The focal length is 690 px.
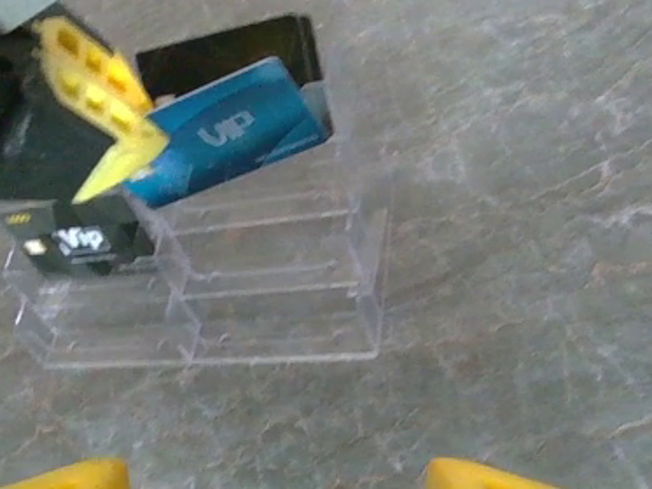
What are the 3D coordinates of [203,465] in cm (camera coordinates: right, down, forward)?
(-5.6, 10.2, 31.2)

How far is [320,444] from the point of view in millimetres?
300

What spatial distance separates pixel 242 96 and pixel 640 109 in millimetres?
209

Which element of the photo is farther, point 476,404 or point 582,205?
point 582,205

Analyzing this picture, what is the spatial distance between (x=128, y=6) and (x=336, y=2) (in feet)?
0.726

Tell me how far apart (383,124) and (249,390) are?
6.81 inches

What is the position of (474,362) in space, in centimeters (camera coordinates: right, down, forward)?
(6.3, 5.0, 29.8)

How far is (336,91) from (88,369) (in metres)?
0.225

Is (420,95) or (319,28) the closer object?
(420,95)

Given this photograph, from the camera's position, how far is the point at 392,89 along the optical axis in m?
0.416

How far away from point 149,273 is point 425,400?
0.507 ft

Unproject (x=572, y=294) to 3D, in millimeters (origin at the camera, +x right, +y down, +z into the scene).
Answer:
(105, 21, 301)

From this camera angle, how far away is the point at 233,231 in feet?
1.095

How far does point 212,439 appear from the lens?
319 mm

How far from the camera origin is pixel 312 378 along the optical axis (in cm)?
32.0

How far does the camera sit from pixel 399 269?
33.9cm

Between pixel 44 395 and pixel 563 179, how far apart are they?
0.296 m

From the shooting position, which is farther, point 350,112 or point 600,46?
point 350,112

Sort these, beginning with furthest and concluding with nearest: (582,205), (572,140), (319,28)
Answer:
1. (319,28)
2. (572,140)
3. (582,205)

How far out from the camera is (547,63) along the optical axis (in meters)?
0.384

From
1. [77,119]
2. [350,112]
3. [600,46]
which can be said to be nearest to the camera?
[77,119]

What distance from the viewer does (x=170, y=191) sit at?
0.286 meters

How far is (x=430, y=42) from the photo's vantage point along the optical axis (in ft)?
1.406
